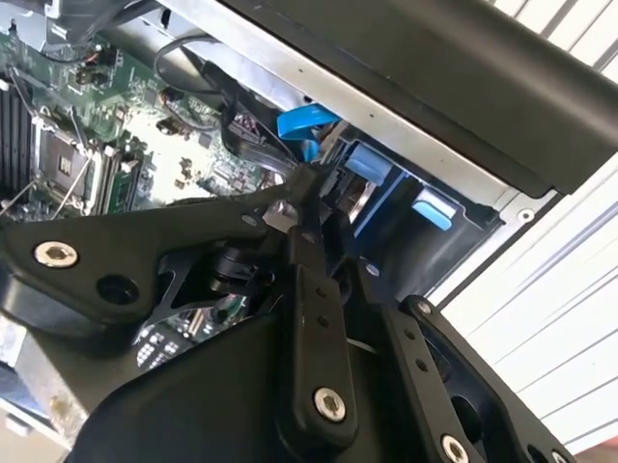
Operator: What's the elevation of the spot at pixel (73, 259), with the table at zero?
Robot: 25.2 centimetres
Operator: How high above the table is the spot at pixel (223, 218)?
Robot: 21.4 centimetres
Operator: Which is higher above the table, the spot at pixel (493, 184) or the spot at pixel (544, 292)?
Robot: the spot at pixel (493, 184)
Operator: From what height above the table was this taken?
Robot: 29.6 centimetres
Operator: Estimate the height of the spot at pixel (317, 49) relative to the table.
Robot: 16.5 centimetres
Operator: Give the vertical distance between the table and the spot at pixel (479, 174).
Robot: 16.4 centimetres
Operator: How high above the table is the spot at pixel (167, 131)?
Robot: 1.7 centimetres
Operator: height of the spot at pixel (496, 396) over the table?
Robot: 22.8 centimetres
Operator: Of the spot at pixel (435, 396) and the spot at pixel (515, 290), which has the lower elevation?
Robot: the spot at pixel (515, 290)
